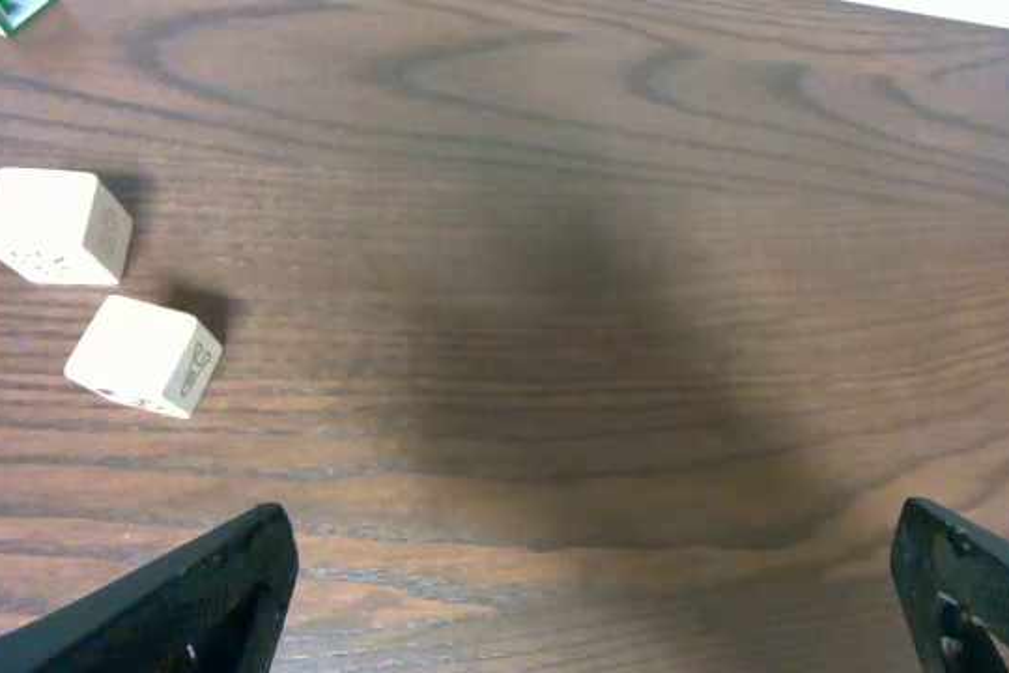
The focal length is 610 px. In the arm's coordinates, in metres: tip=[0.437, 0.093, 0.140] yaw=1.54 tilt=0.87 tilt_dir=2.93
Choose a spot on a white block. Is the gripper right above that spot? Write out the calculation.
White block: pixel (148, 352)
Where the gripper would land: (495, 585)
Error right in the image ≈ -0.123 m
Error up in the image ≈ 0.068 m
Image right, in the arm's axes = (cos(yaw), sin(yaw)) = (cos(1.54), sin(1.54)) = (0.031, 1.000)
Image up, in the arm's axes = (-sin(yaw), cos(yaw)) = (-1.000, 0.031)
Move = error right · image right + error up · image up = -0.123 · (0.031, 1.000) + 0.068 · (-1.000, 0.031) = (-0.072, -0.121) m
New position = tip + move = (0.437, 0.093) + (-0.072, -0.121) = (0.365, -0.028) m
Length of the move = √((-0.072)² + (-0.121)²) = 0.141 m
Lined up (within 0.02 m)? 0.141 ≥ 0.02, so no
